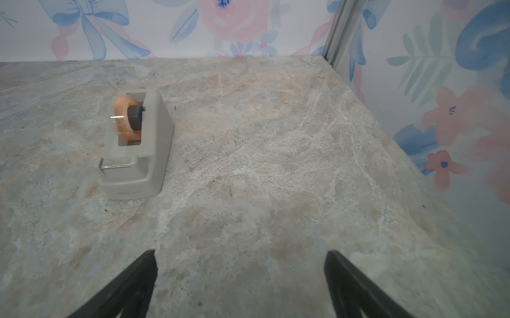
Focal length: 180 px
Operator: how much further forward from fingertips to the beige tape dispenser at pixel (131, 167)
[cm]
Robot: About 8.0cm.
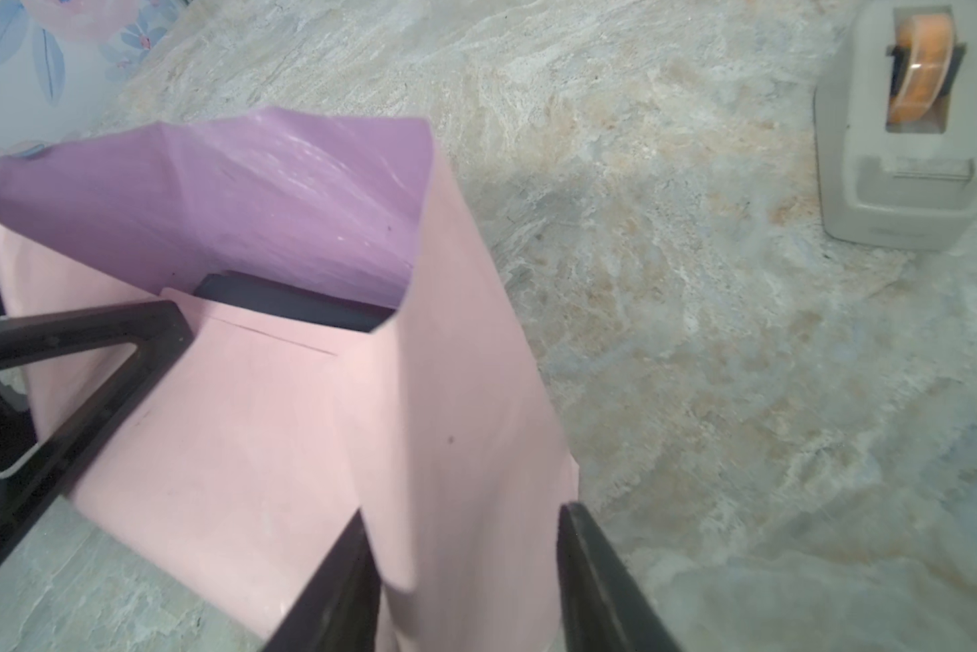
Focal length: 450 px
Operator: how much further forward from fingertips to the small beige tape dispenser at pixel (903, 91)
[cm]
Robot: About 16.4cm.
